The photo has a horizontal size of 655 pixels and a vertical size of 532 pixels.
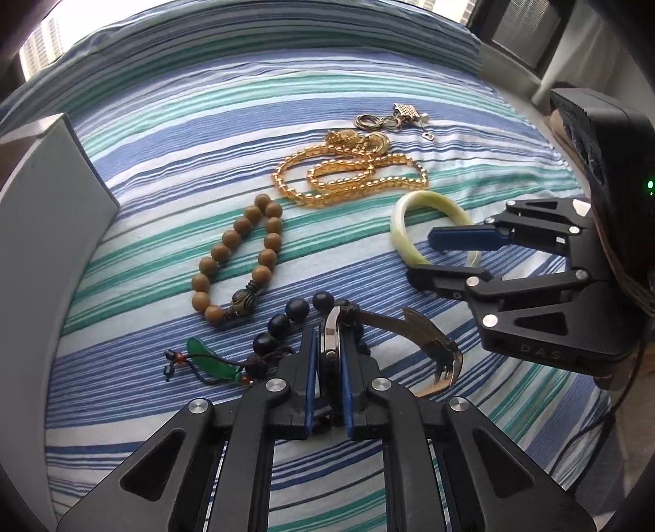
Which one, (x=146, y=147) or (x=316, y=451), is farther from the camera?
(x=146, y=147)

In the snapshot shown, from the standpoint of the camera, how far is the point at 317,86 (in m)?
0.25

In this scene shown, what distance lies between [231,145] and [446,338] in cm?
21.0

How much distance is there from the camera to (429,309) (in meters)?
0.15

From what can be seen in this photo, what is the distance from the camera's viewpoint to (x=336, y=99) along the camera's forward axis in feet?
0.78

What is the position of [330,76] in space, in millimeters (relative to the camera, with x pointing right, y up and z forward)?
(6, 256, 262)

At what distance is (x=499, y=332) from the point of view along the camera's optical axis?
8.1 centimetres

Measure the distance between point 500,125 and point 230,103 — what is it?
0.42 meters

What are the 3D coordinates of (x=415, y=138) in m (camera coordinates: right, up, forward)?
(0.094, 0.138, 0.226)

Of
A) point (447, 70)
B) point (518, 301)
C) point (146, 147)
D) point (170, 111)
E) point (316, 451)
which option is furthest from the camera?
point (447, 70)

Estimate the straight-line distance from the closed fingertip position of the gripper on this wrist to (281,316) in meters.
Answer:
0.03

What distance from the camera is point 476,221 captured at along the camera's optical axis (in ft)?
0.63

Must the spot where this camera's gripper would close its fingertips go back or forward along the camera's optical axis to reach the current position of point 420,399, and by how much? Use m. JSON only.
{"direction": "back", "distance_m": 0.058}

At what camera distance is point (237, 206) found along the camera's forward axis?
0.16 meters

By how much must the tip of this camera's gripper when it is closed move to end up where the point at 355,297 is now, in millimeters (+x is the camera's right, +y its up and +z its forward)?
(18, 19, 18)

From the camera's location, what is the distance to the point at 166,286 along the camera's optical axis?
133mm

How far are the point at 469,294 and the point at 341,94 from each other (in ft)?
0.87

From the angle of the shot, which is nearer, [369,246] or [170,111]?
[369,246]

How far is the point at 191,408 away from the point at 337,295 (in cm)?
10.3

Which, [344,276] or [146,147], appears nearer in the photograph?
[344,276]

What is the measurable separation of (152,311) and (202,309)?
3.8 cm

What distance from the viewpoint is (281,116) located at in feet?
0.69

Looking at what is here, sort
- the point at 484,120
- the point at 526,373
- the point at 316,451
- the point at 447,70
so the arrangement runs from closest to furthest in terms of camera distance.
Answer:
the point at 316,451, the point at 526,373, the point at 484,120, the point at 447,70

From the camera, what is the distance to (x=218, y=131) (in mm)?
192

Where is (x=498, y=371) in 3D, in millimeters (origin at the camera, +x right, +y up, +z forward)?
(124, -72, 140)

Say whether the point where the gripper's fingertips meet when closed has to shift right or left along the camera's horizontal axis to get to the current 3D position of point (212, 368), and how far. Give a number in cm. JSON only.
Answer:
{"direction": "left", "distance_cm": 5.9}
